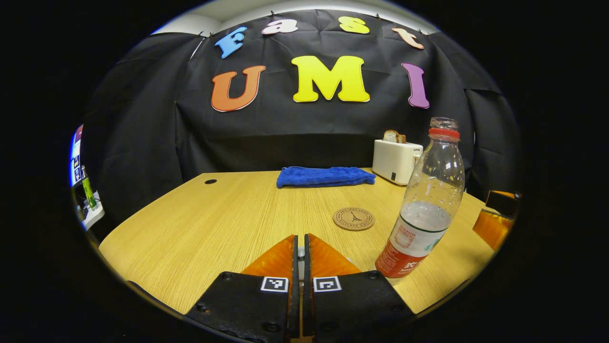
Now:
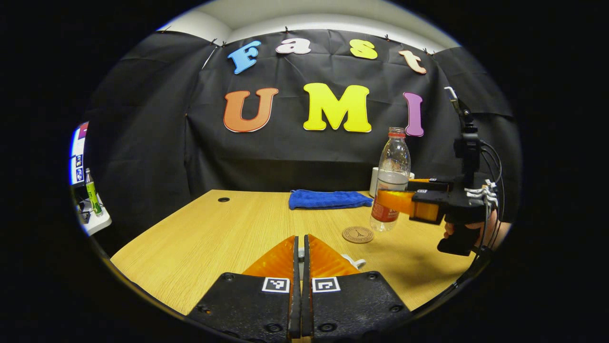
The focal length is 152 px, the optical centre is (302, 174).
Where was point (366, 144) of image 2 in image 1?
[365, 114]
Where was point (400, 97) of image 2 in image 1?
[399, 67]
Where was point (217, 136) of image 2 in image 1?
[205, 118]
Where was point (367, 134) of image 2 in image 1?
[366, 104]
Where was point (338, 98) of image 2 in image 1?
[329, 68]
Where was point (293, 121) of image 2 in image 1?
[282, 95]
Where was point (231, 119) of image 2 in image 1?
[219, 99]
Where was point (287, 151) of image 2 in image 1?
[277, 126]
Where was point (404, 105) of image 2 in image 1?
[404, 75]
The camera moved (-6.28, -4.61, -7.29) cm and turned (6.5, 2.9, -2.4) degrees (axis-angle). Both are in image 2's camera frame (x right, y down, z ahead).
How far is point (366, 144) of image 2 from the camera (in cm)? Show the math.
In image 1: (365, 114)
Lens distortion: too large to triangulate
Depth by eye ≈ 69.3 cm
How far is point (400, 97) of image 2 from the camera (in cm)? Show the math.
In image 1: (399, 67)
Lens distortion: too large to triangulate
Depth by eye ≈ 61.8 cm
